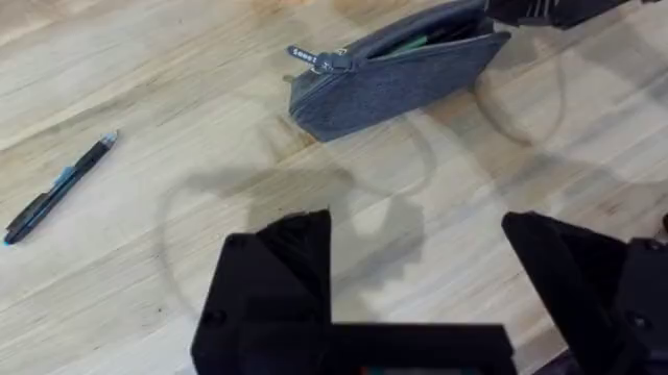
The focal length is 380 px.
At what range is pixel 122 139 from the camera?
1.262ft

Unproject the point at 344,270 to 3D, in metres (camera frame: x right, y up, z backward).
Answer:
(0.015, -0.086, -0.415)

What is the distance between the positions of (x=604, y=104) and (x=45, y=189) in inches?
25.03

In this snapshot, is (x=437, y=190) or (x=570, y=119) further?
(x=570, y=119)

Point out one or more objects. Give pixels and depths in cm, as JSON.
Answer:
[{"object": "dark pen", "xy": [57, 190], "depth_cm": 36.9}]

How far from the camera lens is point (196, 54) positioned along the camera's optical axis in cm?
39.8

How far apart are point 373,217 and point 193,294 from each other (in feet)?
0.674

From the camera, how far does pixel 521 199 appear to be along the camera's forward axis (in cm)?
45.0

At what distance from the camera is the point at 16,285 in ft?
1.201

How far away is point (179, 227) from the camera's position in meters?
0.390

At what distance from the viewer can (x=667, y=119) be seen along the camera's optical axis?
484 millimetres

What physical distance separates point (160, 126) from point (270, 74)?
12.7 cm

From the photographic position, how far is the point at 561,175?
0.459 m

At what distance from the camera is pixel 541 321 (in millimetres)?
448

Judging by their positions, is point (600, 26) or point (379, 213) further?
point (600, 26)

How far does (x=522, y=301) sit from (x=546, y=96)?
24.7 centimetres

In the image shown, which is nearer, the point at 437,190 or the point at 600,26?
the point at 437,190

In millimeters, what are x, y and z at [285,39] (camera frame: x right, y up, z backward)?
(-49, 166, -413)
